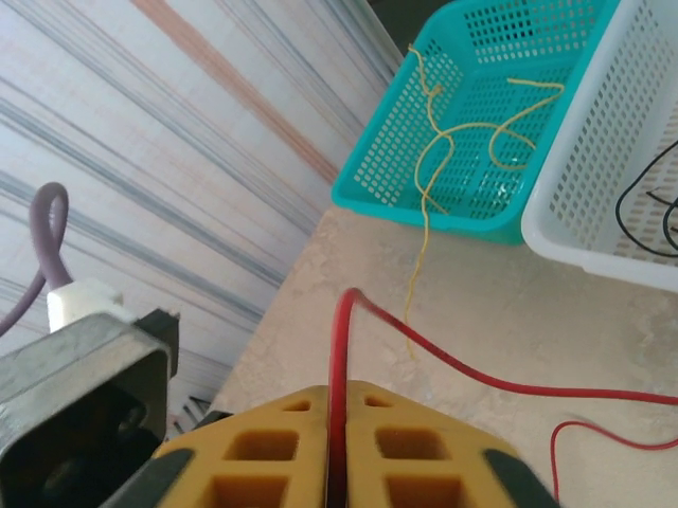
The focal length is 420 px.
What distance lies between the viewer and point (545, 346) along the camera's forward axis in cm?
40.2

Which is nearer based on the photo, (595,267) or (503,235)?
(595,267)

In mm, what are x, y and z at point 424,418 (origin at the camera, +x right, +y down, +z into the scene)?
(16, 30, 74)

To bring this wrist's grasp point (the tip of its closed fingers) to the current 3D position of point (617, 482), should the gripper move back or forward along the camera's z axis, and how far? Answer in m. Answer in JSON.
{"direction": "forward", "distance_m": 0.228}

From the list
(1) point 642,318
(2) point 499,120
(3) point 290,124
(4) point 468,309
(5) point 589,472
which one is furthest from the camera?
(3) point 290,124

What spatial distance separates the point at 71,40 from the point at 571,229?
23.98 inches

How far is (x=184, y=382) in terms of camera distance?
71.1 centimetres

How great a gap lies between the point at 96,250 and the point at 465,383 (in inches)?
20.18

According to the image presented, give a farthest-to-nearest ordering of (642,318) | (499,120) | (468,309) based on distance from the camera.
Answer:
(499,120) → (468,309) → (642,318)

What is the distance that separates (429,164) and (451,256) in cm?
16.5

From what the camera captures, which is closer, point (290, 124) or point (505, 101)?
point (505, 101)

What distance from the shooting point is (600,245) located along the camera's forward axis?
40.1 cm

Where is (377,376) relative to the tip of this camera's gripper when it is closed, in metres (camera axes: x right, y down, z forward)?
(0.049, 0.117, 0.410)

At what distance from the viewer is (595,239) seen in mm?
401

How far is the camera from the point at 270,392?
1.979 feet

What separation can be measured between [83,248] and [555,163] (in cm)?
58.5

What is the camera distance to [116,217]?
588 millimetres

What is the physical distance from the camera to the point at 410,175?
0.617 metres

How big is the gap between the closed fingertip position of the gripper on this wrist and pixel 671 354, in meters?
0.370

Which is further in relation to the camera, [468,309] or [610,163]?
[468,309]

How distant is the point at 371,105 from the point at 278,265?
14.38 inches

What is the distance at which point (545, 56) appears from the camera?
1.847ft

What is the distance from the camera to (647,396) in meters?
0.334

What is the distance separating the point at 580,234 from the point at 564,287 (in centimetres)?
5.9

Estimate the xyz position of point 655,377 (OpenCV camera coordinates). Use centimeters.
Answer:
(26.0, 10.3, 33.8)

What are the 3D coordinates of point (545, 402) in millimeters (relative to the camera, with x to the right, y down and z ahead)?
(191, 138, 379)

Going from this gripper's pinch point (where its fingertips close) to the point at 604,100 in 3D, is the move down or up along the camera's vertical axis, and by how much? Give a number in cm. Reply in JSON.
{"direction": "up", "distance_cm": 17.8}
